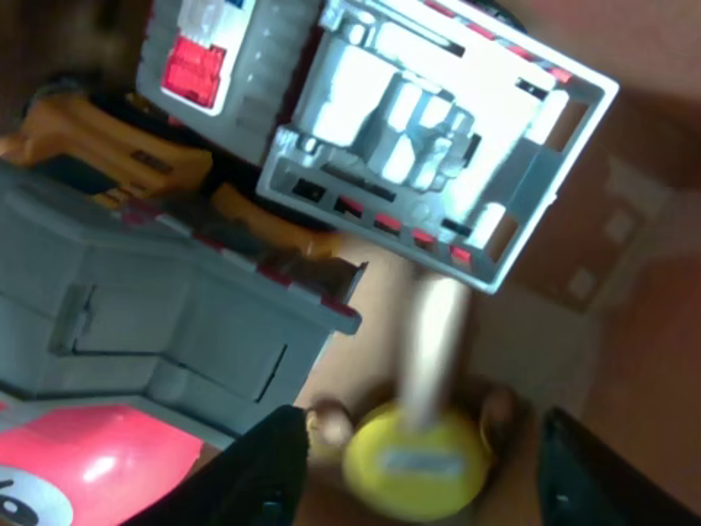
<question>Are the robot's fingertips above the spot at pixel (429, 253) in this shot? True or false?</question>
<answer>False</answer>
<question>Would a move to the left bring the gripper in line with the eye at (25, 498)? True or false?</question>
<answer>True</answer>
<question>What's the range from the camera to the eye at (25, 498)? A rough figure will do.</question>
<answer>11 centimeters</answer>
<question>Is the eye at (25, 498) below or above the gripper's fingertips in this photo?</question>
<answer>Below</answer>
